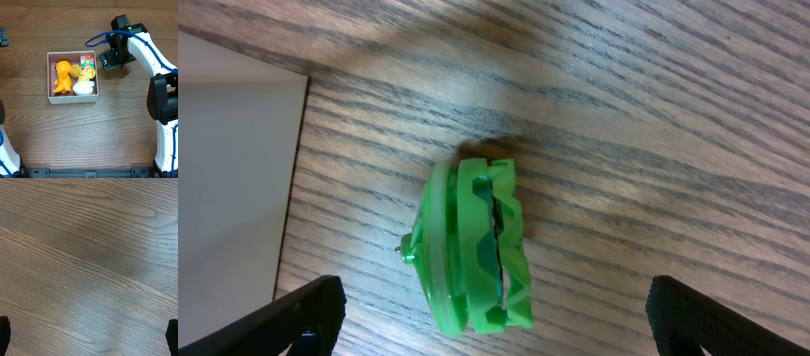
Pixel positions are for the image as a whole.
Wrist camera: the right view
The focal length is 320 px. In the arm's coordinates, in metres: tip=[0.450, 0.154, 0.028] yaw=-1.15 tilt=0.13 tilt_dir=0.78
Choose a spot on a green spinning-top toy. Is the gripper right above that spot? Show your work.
Green spinning-top toy: at (472, 246)
Where the gripper would land: (490, 294)
Gap right in the picture ≈ -0.003 m
Gap up in the picture ≈ 0.024 m
Picture right, in the arm's axes = (cos(yaw), sin(yaw)) = (cos(-1.15), sin(-1.15)) = (0.408, -0.913)
Picture up, in the arm's axes = (-sin(yaw), cos(yaw)) = (0.913, 0.408)
Move = gap right × picture right + gap up × picture up = -0.003 × (0.408, -0.913) + 0.024 × (0.913, 0.408) = (0.021, 0.013) m
Goal = tip + move = (0.450, 0.154) + (0.021, 0.013) = (0.471, 0.167) m
Distance to move = √(0.021² + 0.013²) = 0.025 m
Lined up (within 0.02 m)? 0.025 ≥ 0.02, so no
